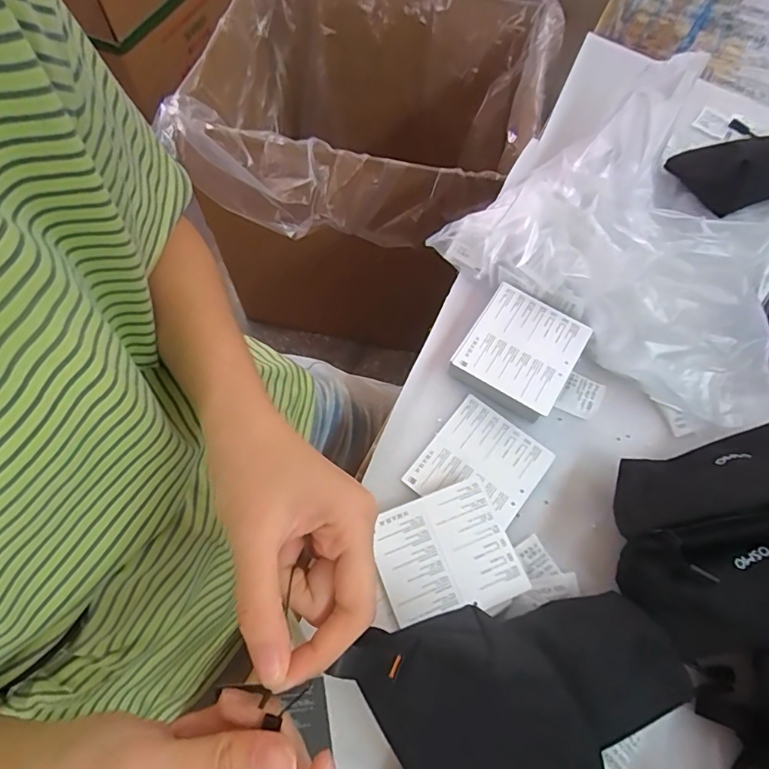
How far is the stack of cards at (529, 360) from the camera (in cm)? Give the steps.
Endpoints: (472, 326), (568, 379)
Actual size: about 9.8 cm
Size in the image = sqrt((568 - 472)^2 + (379 - 326)^2) = 110 px
Focal length: about 500 px
Depth = focal length * actual size / size in the image = 500 * 9.8 / 110 = 44.5 cm
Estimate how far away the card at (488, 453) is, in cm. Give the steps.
Endpoints: (433, 437), (525, 503)
Actual size: about 9.3 cm
Size in the image = sqrt((525 - 433)^2 + (503 - 437)^2) = 113 px
Depth = focal length * actual size / size in the image = 500 * 9.3 / 113 = 41.2 cm
